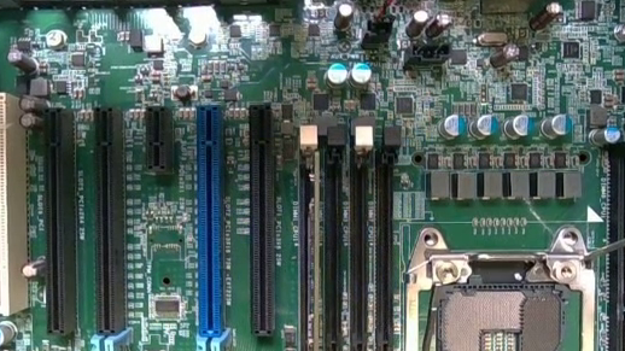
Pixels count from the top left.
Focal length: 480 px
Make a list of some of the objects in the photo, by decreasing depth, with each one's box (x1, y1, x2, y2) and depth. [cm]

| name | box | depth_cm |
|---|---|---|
| black expansion slot | [249, 105, 275, 337] | 19.0 |
| black expansion slot | [43, 110, 78, 335] | 19.0 |
| black expansion slot | [94, 109, 127, 334] | 18.9 |
| cylindrical capacitor | [7, 49, 39, 75] | 18.9 |
| cylindrical capacitor | [503, 115, 530, 140] | 18.4 |
| cylindrical capacitor | [468, 115, 498, 140] | 18.4 |
| cylindrical capacitor | [326, 63, 349, 88] | 18.4 |
| cylindrical capacitor | [334, 2, 354, 31] | 18.1 |
| cylindrical capacitor | [489, 43, 520, 69] | 18.0 |
| cylindrical capacitor | [425, 13, 452, 39] | 18.0 |
| cylindrical capacitor | [405, 10, 430, 39] | 17.9 |
| cylindrical capacitor | [528, 2, 563, 31] | 17.7 |

